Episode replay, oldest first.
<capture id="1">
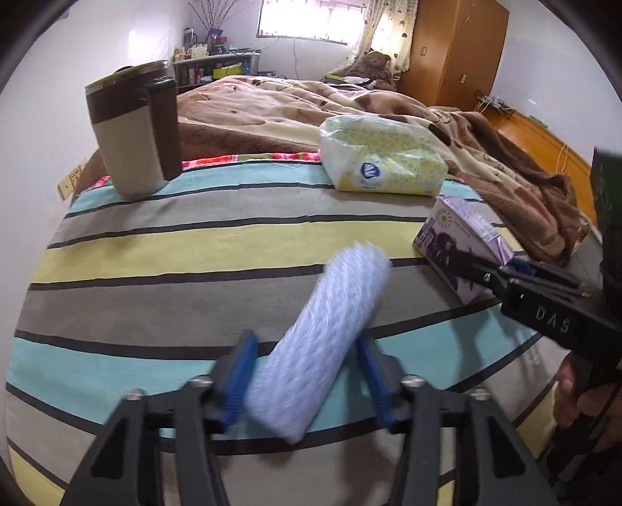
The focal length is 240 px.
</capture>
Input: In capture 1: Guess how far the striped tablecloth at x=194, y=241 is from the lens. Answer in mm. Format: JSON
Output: {"answer_mm": 158}
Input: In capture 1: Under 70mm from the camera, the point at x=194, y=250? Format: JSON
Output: {"answer": false}
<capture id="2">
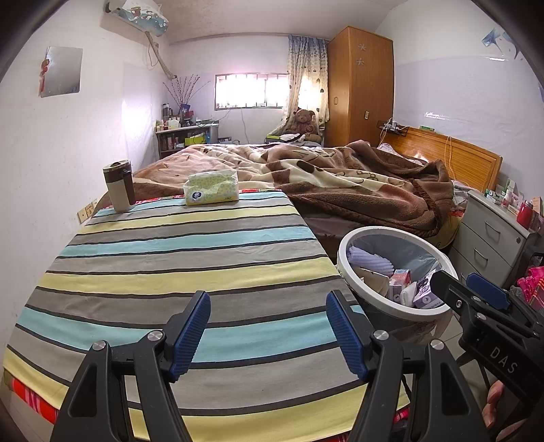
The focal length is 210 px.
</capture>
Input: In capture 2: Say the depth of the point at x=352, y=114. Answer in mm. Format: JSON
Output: {"answer_mm": 1741}
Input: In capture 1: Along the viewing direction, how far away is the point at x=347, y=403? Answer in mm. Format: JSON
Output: {"answer_mm": 106}
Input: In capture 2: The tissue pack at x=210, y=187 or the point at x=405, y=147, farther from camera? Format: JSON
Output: {"answer": "point at x=405, y=147"}
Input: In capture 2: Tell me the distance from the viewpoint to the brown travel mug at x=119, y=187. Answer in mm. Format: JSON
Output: {"answer_mm": 419}
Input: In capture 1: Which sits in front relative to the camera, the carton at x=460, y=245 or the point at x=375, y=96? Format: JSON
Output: {"answer": "carton at x=460, y=245"}
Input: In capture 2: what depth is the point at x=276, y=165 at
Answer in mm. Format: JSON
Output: {"answer_mm": 880}
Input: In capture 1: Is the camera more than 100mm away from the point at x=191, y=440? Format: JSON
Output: {"answer": false}
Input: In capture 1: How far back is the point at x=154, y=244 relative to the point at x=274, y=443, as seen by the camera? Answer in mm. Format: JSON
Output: {"answer_mm": 63}
